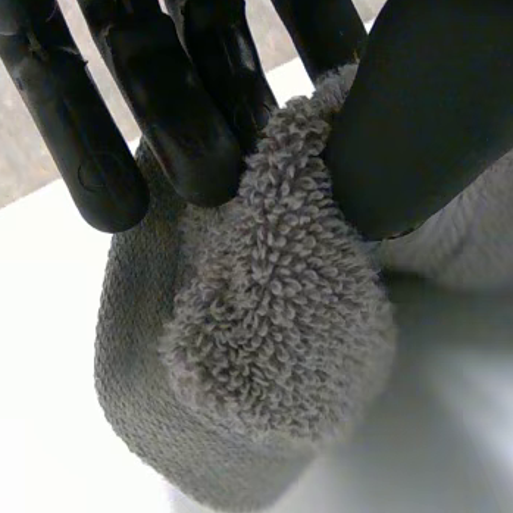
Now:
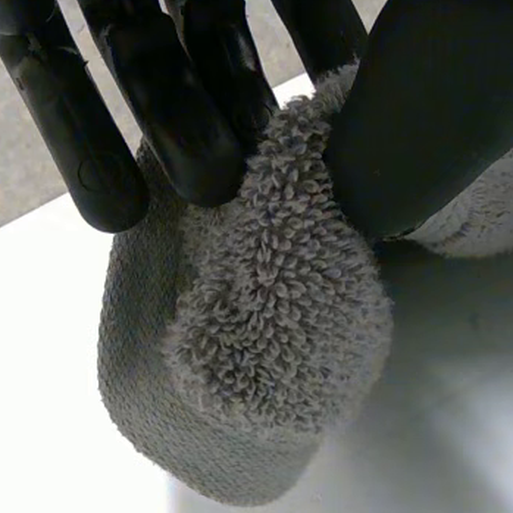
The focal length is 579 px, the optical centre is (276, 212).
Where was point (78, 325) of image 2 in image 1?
[57, 328]
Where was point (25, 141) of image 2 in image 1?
[7, 129]
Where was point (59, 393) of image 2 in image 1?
[33, 406]
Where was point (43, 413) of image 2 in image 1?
[14, 429]
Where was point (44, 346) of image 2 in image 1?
[20, 351]
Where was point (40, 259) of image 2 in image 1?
[21, 254]
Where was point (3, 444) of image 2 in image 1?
out of view
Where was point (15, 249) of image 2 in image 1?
out of view
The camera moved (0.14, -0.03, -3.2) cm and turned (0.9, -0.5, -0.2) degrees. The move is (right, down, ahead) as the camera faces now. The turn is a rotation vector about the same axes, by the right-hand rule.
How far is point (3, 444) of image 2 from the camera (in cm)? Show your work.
Same point in image 1: out of view, so can't triangulate
Estimated depth: about 27.7 cm
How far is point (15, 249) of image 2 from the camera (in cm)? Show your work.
Same point in image 1: out of view, so can't triangulate
Estimated depth: about 56.4 cm
